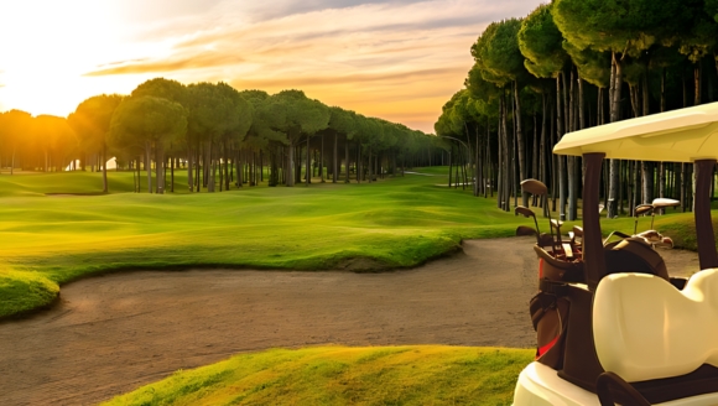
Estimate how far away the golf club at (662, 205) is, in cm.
547.1
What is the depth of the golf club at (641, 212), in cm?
609.0
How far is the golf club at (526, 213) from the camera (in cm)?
544.9
